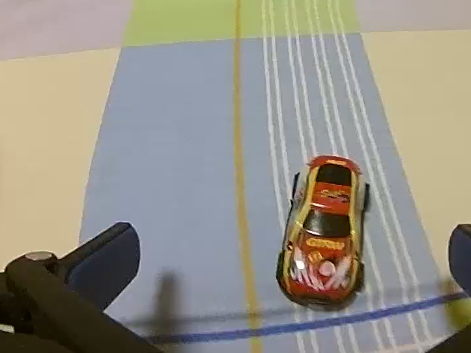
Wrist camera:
Prompt: how wide the toy car located at <320, 257> is? Report lengths in inches. Digits only.
Response: 1.1

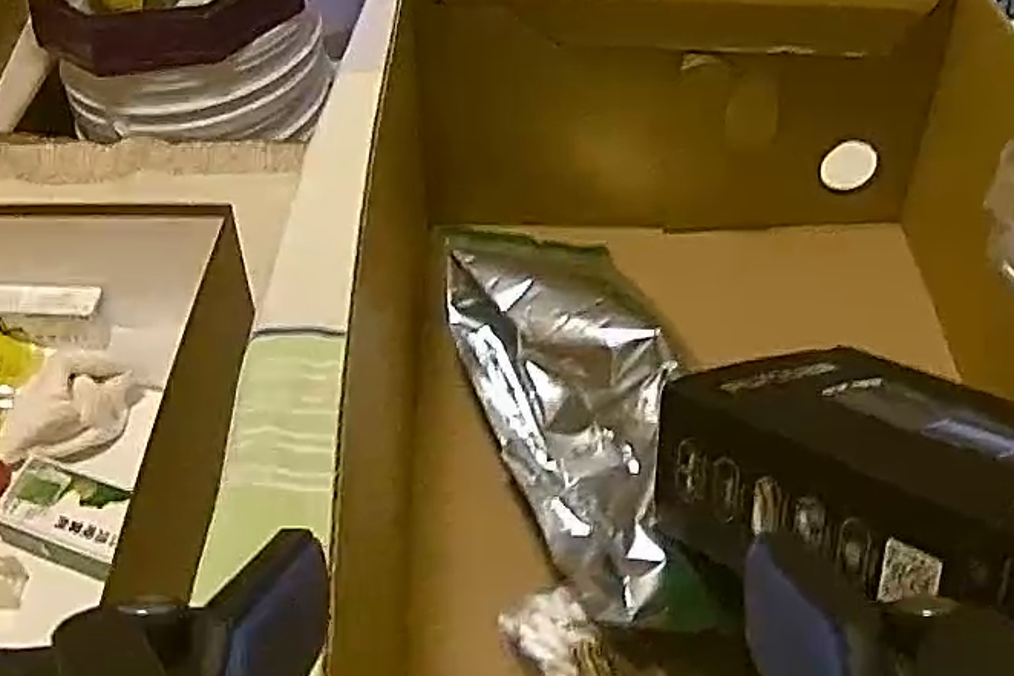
Prompt: how wide the silver foil bag located at <567, 360> is? Report lengths in inches. Digits only.
Response: 2.5

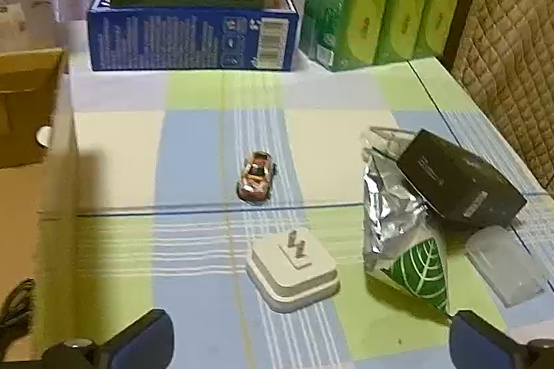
Prompt: how wide the white plug located at <294, 272> is? Report lengths in inches. Digits only.
Response: 2.5

